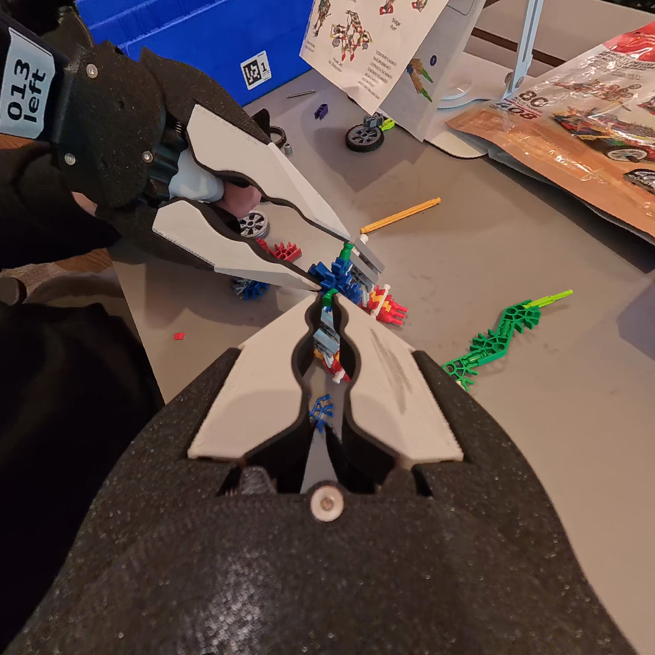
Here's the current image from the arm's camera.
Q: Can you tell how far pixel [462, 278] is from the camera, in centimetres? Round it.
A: 24 centimetres
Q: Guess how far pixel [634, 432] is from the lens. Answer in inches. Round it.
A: 7 inches
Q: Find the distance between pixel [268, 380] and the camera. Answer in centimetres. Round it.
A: 8 centimetres
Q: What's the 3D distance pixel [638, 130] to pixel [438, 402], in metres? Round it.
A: 0.41 metres
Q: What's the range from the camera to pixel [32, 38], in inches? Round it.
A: 5 inches
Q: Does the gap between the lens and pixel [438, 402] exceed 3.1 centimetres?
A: Yes
